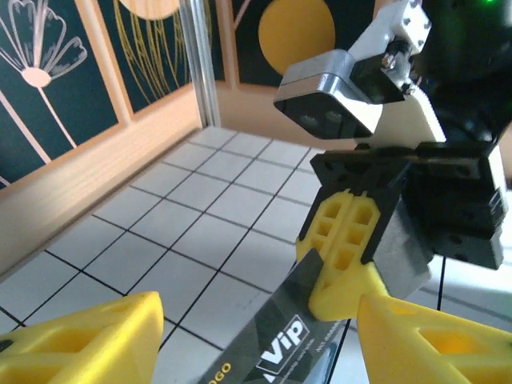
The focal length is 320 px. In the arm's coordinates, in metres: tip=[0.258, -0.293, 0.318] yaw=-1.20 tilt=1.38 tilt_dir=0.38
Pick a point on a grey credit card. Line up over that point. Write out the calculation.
Grey credit card: at (282, 344)
Spot straight below the gripper: below the image
Offset right in the image ~ 0.007 m
Offset up in the image ~ 0.020 m
Image right, in the arm's axes = (cos(yaw), sin(yaw)) = (cos(-1.20), sin(-1.20)) = (0.362, -0.932)
Image up, in the arm's axes = (-sin(yaw), cos(yaw)) = (0.932, 0.362)
Move = offset right * image right + offset up * image up = 0.007 * (0.362, -0.932) + 0.020 * (0.932, 0.362) = (0.021, 0.001) m
New position = tip + move = (0.258, -0.293) + (0.021, 0.001) = (0.279, -0.292) m
Length of the move = sqrt(0.021**2 + 0.001**2) = 0.021 m
Already lined up (within 0.02 m)? 0.021 >= 0.02, so no
